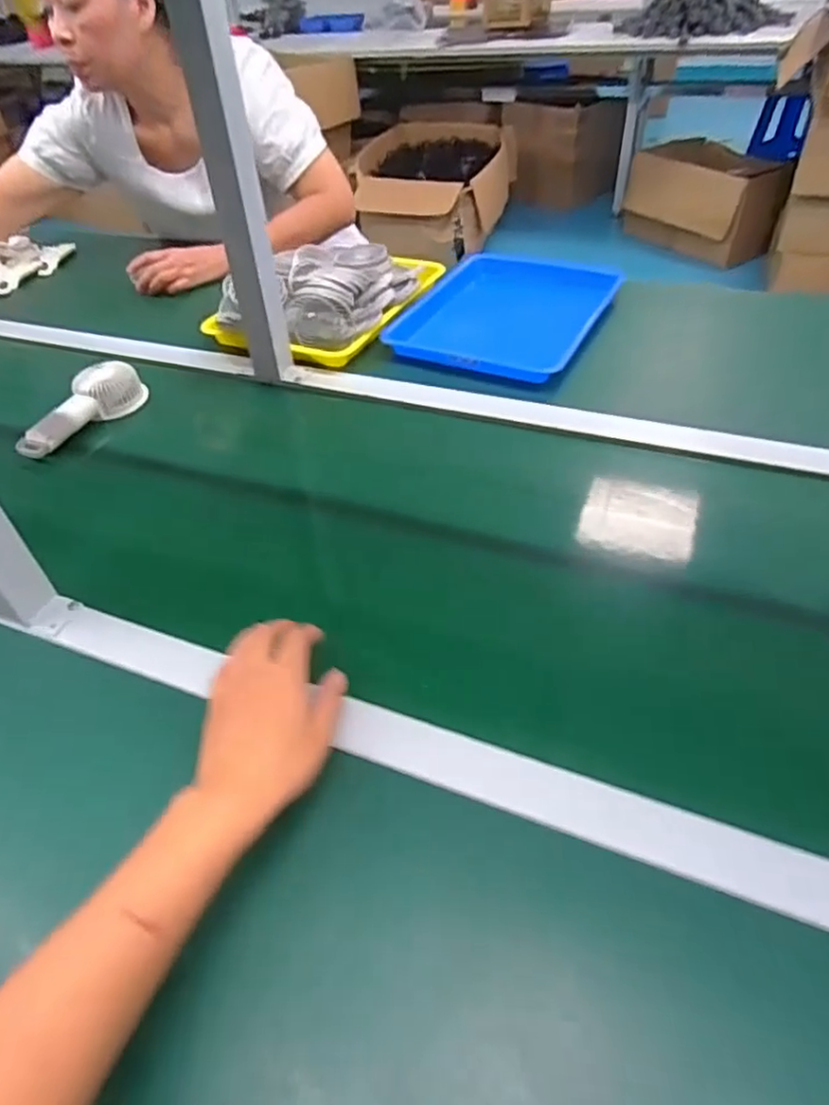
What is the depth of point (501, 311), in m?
0.923
